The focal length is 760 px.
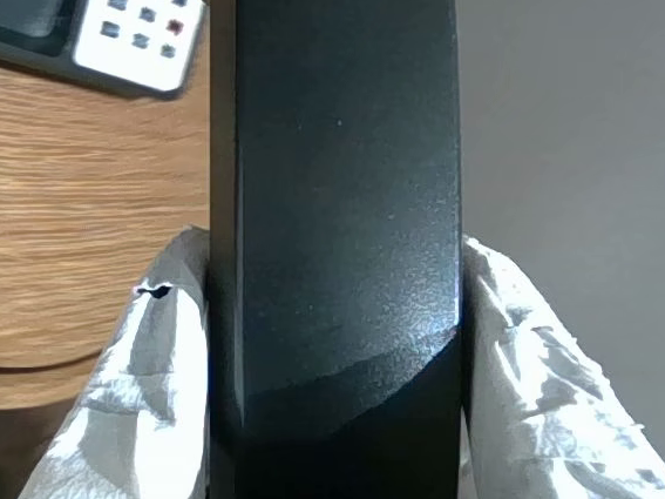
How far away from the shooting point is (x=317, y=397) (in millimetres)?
91

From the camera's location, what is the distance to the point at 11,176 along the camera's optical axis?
1.177ft

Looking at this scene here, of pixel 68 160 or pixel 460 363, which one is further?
pixel 68 160

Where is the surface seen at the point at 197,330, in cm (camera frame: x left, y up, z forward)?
(1.6, -0.9, 8.7)

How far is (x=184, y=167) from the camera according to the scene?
1.547 ft

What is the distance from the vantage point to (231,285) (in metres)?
0.089

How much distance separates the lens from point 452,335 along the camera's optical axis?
0.095 m

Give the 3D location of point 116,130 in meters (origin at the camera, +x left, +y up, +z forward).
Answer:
(0.118, 0.065, 0.413)

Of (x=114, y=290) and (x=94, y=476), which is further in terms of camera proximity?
(x=114, y=290)

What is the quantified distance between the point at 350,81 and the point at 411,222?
0.061 feet

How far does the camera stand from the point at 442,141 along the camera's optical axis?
9.6 cm

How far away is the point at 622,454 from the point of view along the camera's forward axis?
7.5 centimetres

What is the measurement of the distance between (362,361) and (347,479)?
15 mm

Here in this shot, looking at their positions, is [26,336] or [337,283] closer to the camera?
[337,283]

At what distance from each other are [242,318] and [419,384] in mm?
23

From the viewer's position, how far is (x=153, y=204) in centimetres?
45.4

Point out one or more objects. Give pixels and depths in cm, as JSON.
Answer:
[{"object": "phone handset", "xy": [337, 217], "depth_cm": 9.2}]

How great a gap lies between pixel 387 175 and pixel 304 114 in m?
0.012
